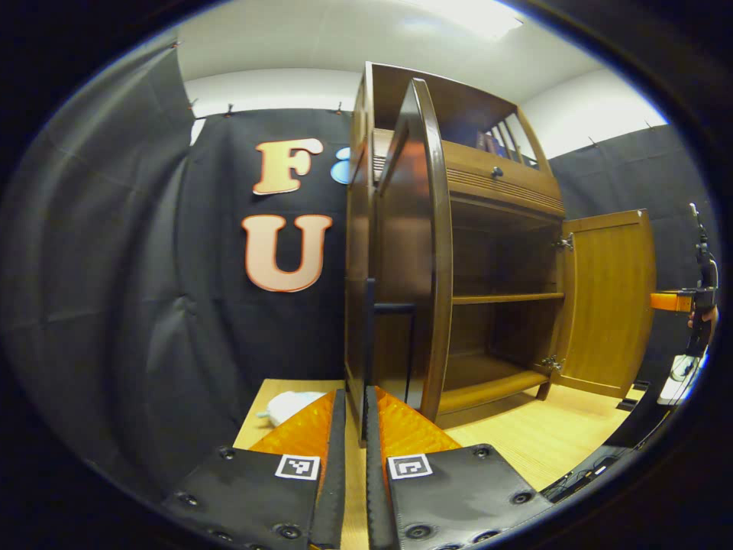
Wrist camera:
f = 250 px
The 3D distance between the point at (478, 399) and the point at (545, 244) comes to 0.531 m.
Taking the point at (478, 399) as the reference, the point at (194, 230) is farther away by 0.269 m.
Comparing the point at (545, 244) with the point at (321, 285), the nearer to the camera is the point at (545, 244).
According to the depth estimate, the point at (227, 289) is 0.827 m from the camera.
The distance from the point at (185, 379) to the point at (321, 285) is 0.664 m.
